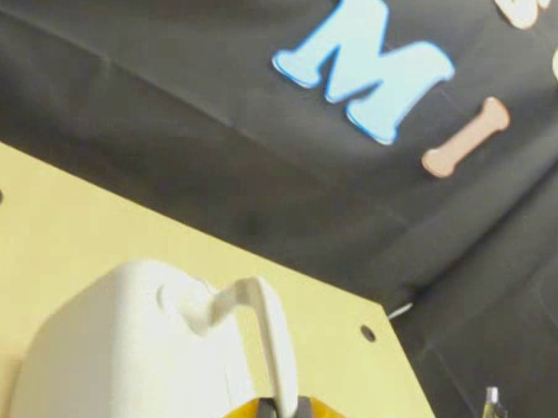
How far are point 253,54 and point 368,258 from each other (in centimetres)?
83.4

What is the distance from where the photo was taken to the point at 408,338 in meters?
1.39

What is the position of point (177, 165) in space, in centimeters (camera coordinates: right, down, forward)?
(-26.0, -12.8, 98.2)

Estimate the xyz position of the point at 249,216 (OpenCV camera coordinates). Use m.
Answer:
(-0.082, 0.023, 1.110)

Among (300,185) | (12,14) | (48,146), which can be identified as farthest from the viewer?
(300,185)

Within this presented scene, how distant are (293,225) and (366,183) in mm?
256

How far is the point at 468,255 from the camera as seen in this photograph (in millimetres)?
1340

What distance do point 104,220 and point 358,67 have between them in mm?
712

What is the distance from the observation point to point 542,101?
40.70 inches

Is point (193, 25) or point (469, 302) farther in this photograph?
point (469, 302)

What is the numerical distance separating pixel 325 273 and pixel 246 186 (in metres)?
0.47

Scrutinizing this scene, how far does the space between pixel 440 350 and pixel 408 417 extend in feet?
1.89

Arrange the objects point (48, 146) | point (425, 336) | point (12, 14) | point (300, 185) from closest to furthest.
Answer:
point (12, 14) < point (48, 146) < point (300, 185) < point (425, 336)

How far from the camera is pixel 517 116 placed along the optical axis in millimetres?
1061

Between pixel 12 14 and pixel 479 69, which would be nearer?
pixel 12 14

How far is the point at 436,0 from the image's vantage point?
2.699 ft

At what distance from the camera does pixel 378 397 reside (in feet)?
2.58

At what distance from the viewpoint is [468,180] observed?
46.72 inches

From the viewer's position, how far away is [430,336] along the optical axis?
1334mm

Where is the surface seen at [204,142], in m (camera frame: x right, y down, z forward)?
(-0.186, -0.191, 0.963)

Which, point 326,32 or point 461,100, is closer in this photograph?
point 326,32

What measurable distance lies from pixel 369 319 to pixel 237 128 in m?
0.69

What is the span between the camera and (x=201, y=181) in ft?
3.35
